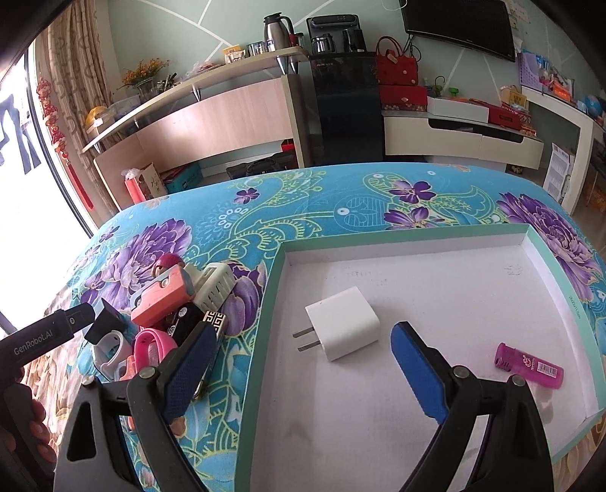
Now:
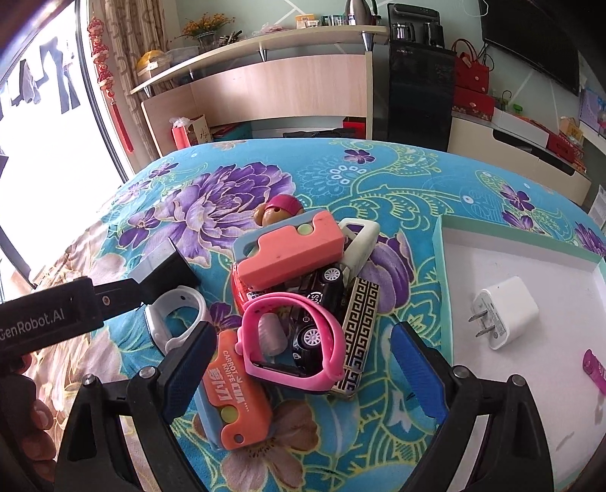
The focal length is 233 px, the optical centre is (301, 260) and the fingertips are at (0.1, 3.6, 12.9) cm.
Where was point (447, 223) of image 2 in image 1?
[290, 249]
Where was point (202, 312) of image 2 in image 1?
[120, 347]
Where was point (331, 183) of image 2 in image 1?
[217, 229]
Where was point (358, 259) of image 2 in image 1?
[206, 297]
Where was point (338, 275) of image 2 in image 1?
[186, 312]
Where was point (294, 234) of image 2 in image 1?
[158, 288]
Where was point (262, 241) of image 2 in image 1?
[143, 295]
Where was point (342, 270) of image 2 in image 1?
[195, 306]
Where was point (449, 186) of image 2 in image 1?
[325, 203]
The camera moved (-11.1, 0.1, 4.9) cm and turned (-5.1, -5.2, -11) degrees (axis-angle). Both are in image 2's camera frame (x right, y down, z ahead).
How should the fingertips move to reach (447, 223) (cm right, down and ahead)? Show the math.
In image 1: (290, 249)
Lens distortion: too large to triangulate
Estimated depth ≈ 17.0 cm
Right of the camera ≈ 12.5 cm
Down from the camera ≈ -3.1 cm
Offset = (right, down, depth) − fingertips = (12.5, -3.1, 17.0) − (0.1, 3.6, 12.9) = (12.4, -6.7, 4.1) cm
If I closed now, would that point be between the fingertips? no
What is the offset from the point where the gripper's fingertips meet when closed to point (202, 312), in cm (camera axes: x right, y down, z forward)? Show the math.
In image 1: (120, 347)
Lens distortion: too large to triangulate
Estimated depth ≈ 14.1 cm
Right of the camera ≈ -6.6 cm
Down from the camera ≈ 3.4 cm
Offset = (right, down, depth) − fingertips = (-6.6, 3.4, 14.1) − (0.1, 3.6, 12.9) = (-6.7, -0.2, 1.2) cm
If I closed now, would that point be between the fingertips? no
